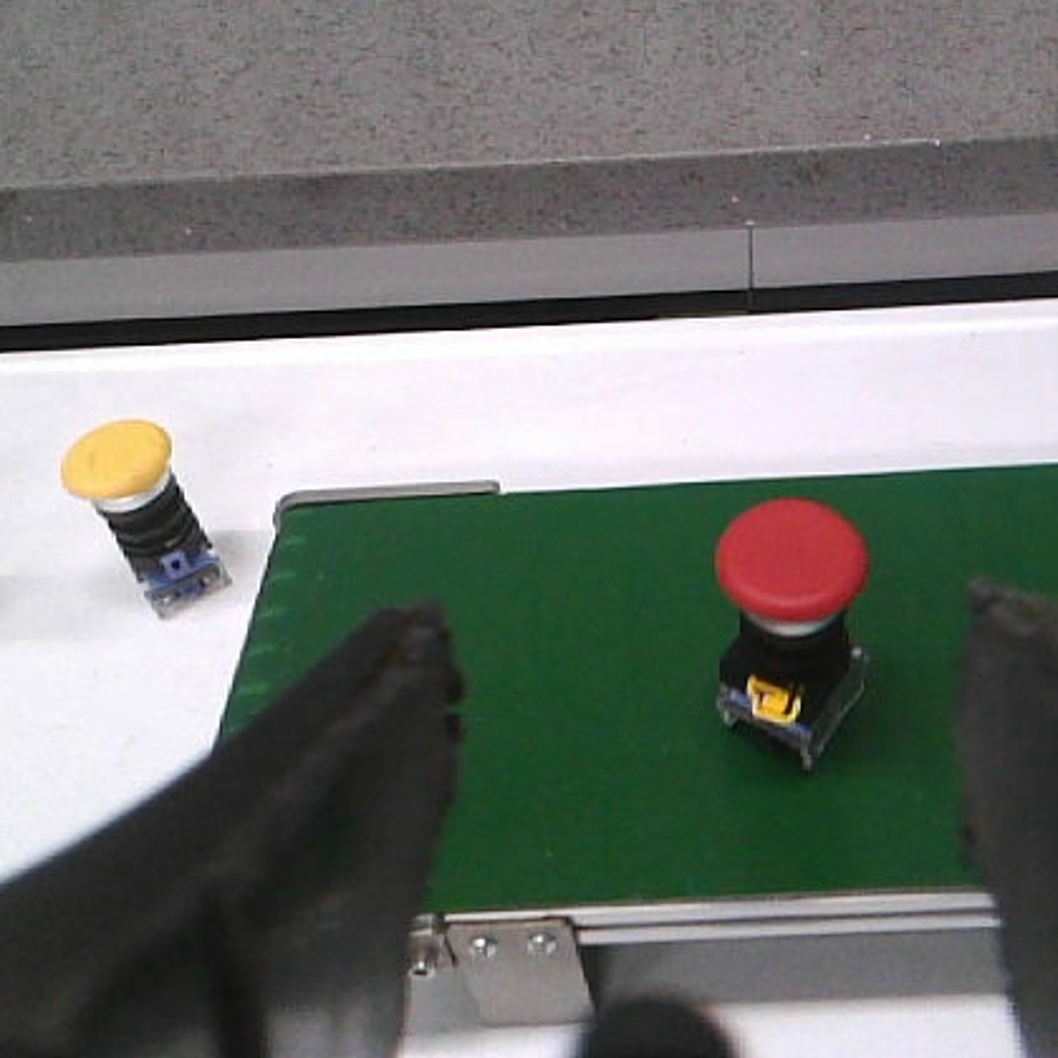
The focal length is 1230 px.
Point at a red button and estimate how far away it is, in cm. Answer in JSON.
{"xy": [791, 559], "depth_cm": 33.2}
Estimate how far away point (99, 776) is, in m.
0.439
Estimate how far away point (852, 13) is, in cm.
60.4
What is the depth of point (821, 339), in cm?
58.0
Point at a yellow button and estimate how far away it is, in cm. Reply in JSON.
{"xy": [119, 463], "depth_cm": 44.5}
